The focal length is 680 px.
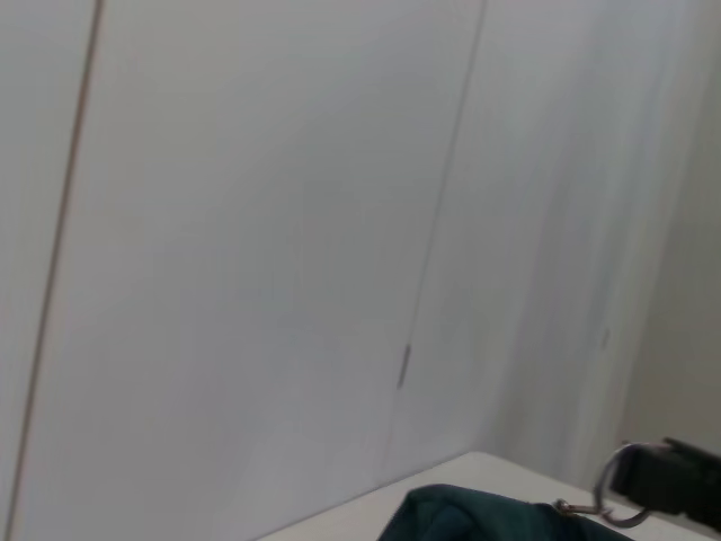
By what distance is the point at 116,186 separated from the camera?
1.159ft

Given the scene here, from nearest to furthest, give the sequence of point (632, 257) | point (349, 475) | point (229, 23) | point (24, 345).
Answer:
point (24, 345), point (229, 23), point (349, 475), point (632, 257)

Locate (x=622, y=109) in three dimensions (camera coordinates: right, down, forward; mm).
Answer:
(392, -239, 1009)

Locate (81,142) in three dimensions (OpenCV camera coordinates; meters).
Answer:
(-0.130, -0.063, 0.332)

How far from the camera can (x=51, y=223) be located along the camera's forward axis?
32.9 centimetres

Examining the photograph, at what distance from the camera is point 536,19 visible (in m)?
0.708

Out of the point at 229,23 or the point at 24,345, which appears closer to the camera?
the point at 24,345

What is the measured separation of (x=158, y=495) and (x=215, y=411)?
60 mm

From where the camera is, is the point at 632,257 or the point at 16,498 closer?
the point at 16,498

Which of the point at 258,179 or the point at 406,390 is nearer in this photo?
the point at 258,179

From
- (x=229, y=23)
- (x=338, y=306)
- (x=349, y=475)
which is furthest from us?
(x=349, y=475)

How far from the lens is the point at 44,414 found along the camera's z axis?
0.351 m

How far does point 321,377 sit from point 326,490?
0.112m

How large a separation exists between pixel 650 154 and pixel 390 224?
806 mm

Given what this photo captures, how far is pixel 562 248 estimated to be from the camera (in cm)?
93.6

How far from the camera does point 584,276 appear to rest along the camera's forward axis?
1.044 metres

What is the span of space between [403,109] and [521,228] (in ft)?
1.012

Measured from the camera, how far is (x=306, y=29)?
43.8cm

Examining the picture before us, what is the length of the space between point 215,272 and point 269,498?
0.200m

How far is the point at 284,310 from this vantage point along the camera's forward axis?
48.6 centimetres

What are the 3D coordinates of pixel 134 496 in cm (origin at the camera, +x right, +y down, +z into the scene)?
(-13.0, 13.3, 41.3)

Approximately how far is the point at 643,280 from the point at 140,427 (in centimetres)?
120.0

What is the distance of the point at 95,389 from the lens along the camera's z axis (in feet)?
1.221
